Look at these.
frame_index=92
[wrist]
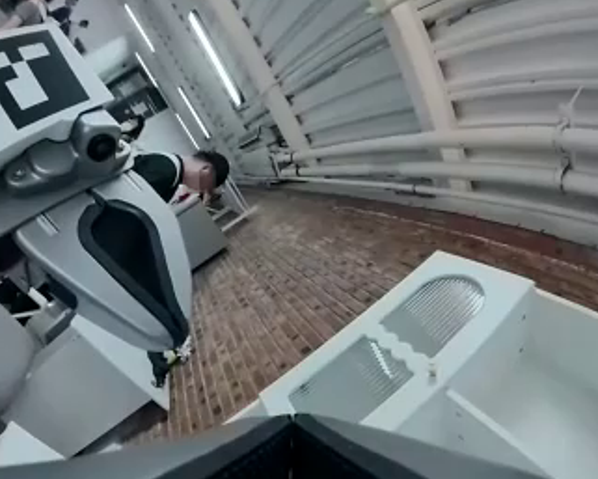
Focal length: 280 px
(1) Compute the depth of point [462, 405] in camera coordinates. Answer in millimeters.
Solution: 420 mm
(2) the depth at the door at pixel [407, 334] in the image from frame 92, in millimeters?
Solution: 616 mm
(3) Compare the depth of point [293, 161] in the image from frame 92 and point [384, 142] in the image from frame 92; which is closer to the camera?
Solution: point [384, 142] in the image from frame 92
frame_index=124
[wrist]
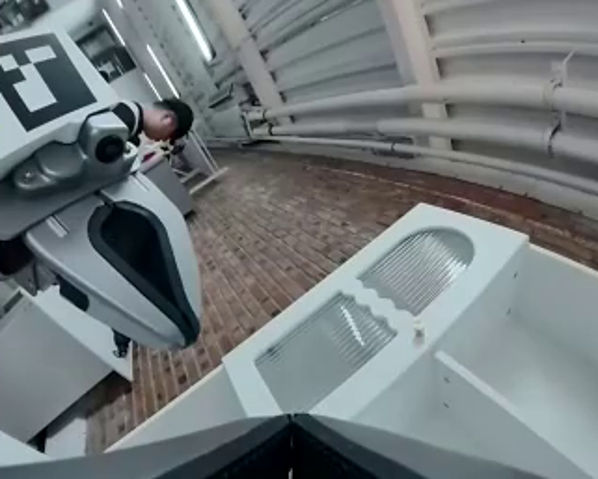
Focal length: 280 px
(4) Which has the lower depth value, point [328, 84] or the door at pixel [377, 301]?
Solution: the door at pixel [377, 301]
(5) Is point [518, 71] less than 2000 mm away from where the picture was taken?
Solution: yes
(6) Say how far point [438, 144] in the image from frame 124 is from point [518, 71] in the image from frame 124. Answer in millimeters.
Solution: 534 mm
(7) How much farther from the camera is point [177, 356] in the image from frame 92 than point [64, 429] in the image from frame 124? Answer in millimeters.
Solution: 561 mm
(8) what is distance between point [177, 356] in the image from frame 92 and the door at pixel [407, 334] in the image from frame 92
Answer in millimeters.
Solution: 1501 mm
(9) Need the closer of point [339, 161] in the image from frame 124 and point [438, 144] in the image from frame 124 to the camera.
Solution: point [438, 144] in the image from frame 124
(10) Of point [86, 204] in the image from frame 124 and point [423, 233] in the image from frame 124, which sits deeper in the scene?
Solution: point [423, 233] in the image from frame 124
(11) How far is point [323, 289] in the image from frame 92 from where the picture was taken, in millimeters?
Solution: 1519 mm
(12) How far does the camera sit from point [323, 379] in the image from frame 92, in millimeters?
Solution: 629 mm
